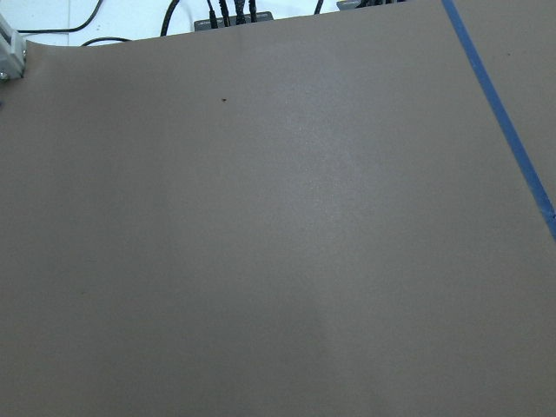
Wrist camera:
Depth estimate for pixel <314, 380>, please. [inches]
9.5

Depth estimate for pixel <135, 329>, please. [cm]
25.5

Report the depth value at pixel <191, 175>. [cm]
30.0

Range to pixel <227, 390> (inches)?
9.5

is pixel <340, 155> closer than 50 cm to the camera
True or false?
true

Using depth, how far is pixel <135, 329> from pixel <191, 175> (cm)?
11.4

